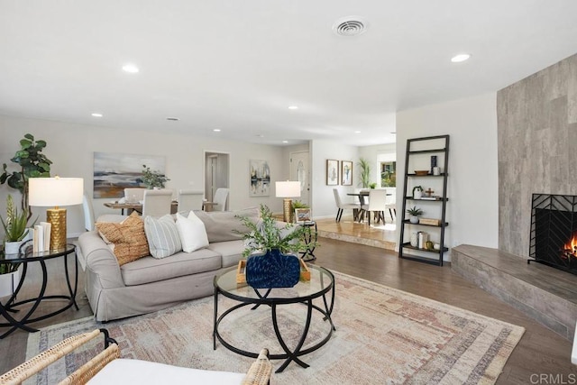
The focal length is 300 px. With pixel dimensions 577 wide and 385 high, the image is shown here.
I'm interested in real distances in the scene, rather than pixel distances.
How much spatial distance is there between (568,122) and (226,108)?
4351 millimetres

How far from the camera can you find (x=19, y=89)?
13.0ft

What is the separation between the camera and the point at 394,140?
8367mm

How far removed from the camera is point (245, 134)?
7605 mm

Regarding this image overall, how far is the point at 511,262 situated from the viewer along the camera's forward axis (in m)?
3.35

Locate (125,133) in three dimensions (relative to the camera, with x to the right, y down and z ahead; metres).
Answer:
(-3.72, -1.34, 6.78)

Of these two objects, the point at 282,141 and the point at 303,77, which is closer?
the point at 303,77

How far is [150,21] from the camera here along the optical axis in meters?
2.29

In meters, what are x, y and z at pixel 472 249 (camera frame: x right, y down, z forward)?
(2.50, 0.77, 4.03)

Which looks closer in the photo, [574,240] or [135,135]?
[574,240]

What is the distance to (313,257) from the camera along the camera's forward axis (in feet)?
15.0

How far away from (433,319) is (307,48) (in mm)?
2658

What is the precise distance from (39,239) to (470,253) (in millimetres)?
4632

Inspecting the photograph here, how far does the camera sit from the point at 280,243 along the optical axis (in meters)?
2.19

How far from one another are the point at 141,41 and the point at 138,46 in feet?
0.38

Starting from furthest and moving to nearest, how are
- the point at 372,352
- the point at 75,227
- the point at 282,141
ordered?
the point at 282,141 > the point at 75,227 > the point at 372,352

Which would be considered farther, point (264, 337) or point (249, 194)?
point (249, 194)

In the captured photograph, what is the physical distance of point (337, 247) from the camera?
5.47 metres

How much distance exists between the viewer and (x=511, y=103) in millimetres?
3721

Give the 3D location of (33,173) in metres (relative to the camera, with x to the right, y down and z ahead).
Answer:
(-4.37, -0.32, 5.09)

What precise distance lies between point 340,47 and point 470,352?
2647 mm

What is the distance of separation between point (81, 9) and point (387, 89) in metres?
3.31

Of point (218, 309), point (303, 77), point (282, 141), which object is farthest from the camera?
point (282, 141)
